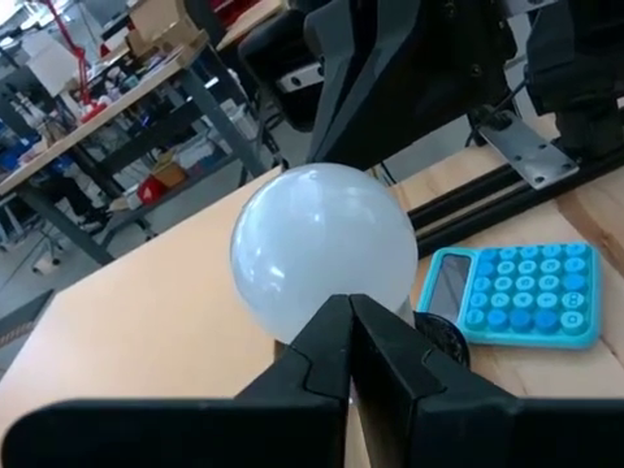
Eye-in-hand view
The distance between the lens and the bulb at (x=320, y=254) is 0.122 metres.
In camera coordinates, point (x=129, y=152) has a depth of 2.889 metres.
In this photo, of point (x=150, y=77) and point (x=319, y=281), the one closer to the camera is point (x=319, y=281).
The distance separating point (x=319, y=281) and the bulb at (x=320, y=254) is roughly 0.008 metres.
For point (x=516, y=173) versus point (x=358, y=195), closer to the camera is point (x=358, y=195).
Point (x=212, y=220) lies at roughly 0.930 metres from the camera.
